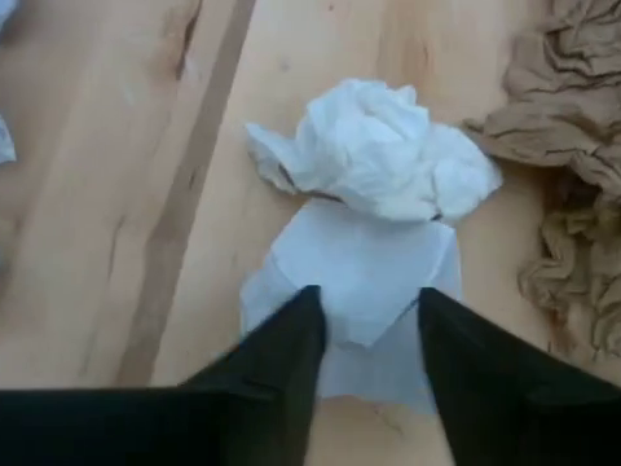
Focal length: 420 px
The camera sees the white tissue wad at x=370, y=148 at a depth of 11 cm.
The spot at x=496, y=245 has a depth from the camera of 14 cm.
As the crow flies, the white tissue wad at x=370, y=148 to the spot at x=135, y=189 is 7 cm.
